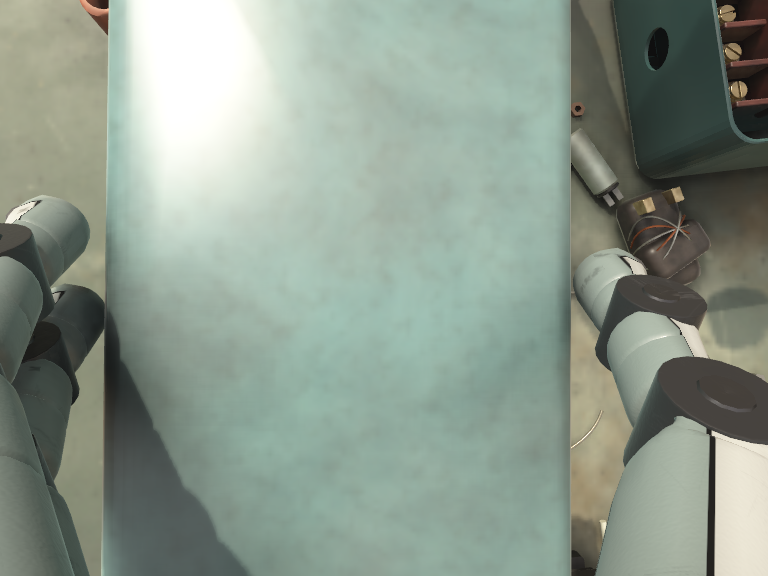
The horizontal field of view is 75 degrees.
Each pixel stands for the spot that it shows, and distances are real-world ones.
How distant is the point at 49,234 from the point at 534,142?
109mm

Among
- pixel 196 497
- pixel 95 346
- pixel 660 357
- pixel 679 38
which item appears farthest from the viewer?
pixel 95 346

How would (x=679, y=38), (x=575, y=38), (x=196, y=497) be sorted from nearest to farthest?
(x=196, y=497) < (x=679, y=38) < (x=575, y=38)

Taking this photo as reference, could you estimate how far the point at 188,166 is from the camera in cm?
11.4

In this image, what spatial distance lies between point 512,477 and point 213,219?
9.2 cm

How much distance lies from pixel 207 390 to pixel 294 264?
0.035m

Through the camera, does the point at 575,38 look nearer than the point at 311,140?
No

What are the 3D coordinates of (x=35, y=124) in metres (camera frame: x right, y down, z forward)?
(-0.172, -0.081, 0.247)

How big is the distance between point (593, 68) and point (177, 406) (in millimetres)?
270

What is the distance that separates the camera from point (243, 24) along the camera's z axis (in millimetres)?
115

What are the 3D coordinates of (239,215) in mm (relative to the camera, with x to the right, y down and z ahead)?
(-33, -17, 114)

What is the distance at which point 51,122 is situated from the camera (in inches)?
9.75

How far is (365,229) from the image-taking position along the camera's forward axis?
0.384ft

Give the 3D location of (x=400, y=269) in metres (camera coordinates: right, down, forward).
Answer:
(0.004, -0.004, 0.118)

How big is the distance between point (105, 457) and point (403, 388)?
0.226ft

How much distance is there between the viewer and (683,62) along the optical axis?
0.734 feet

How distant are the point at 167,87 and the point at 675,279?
0.244m

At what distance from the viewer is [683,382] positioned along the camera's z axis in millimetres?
82

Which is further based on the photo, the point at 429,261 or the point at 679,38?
the point at 679,38

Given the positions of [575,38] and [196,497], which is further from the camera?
[575,38]

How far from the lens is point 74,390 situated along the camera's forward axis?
0.111 m

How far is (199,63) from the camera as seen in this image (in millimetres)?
114

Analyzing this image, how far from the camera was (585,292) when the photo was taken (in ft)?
0.414
